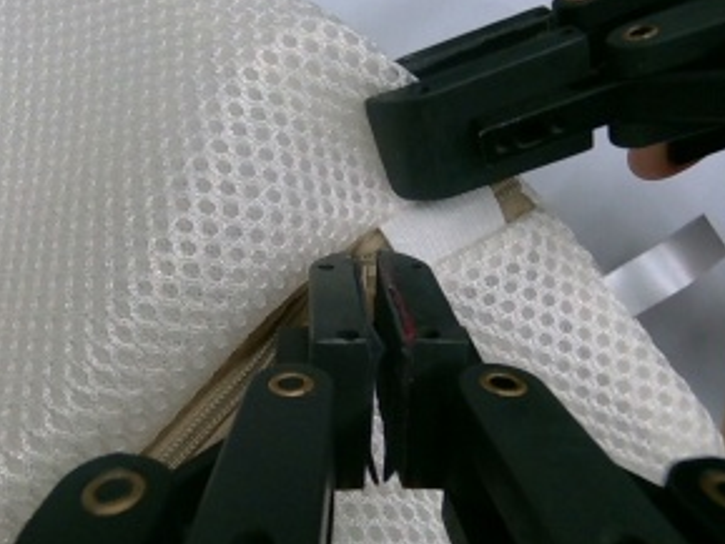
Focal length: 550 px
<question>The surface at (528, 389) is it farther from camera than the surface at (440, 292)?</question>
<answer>No</answer>
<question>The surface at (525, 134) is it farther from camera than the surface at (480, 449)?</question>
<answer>Yes</answer>
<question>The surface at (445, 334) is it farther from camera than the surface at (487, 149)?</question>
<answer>No</answer>
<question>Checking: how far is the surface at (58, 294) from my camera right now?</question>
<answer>About 12.8 cm</answer>
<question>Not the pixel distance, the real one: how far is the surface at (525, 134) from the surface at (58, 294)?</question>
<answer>About 12.1 cm</answer>
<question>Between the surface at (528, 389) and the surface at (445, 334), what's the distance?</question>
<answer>About 1.3 cm</answer>
